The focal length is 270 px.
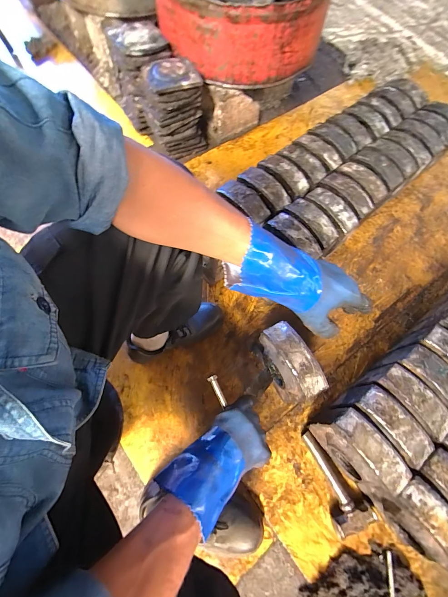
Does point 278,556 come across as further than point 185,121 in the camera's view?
No

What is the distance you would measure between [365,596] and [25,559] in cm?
69.5

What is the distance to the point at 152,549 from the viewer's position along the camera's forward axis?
0.961 feet

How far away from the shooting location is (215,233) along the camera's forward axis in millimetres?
332

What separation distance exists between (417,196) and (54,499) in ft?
4.39

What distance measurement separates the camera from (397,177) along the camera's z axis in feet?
2.71

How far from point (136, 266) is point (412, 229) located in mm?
1026

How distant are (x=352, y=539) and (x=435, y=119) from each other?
49.10 inches

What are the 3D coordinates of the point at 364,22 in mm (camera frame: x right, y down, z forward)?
(761, -1498, 1480)

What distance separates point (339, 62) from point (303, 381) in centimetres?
155.8

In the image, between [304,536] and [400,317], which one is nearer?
[304,536]

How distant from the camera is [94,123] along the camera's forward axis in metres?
0.25

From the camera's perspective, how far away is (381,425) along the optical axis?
0.57 m

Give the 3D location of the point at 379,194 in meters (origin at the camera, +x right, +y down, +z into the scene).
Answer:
(0.463, -0.311, 0.813)

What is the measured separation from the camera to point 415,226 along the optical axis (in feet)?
3.27

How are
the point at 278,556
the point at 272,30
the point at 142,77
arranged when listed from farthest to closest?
the point at 142,77
the point at 272,30
the point at 278,556

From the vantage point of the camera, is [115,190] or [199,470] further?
[199,470]

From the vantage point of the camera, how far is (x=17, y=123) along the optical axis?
0.21 m

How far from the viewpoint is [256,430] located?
1.477ft

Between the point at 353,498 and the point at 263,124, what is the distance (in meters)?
1.33

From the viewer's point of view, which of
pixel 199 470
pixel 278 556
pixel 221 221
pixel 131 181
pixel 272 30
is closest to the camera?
pixel 131 181

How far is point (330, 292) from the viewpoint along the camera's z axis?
377mm

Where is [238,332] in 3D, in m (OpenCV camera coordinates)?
(0.044, 0.105, 0.833)
